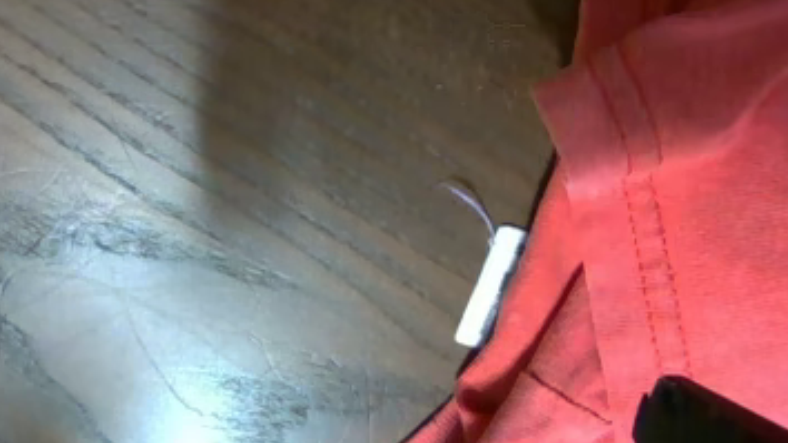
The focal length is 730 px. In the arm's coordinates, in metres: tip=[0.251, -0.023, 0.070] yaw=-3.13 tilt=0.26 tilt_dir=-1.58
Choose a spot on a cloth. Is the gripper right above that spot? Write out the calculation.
Cloth: pixel (762, 254)
Going straight down, the gripper lands at: (289, 237)
Offset right in the picture ≈ 0.096 m
Offset up in the picture ≈ 0.006 m (as if seen from straight overhead; perspective puts the point's pixel below the landing spot)
Picture right, in the arm's axes = (cos(yaw), sin(yaw)) = (cos(-3.13), sin(-3.13)) = (-1.000, -0.012)
Picture up, in the arm's axes = (-sin(yaw), cos(yaw)) = (0.012, -1.000)
Move = offset right * picture right + offset up * picture up = 0.096 * (-1.000, -0.012) + 0.006 * (0.012, -1.000) = (-0.096, -0.007) m
New position = tip + move = (0.251, -0.023) + (-0.096, -0.007) = (0.155, -0.030) m
Length of the move = sqrt((-0.096)^2 + (-0.007)^2) = 0.096 m
Lined up (within 0.02 m)? 0.096 >= 0.02, so no
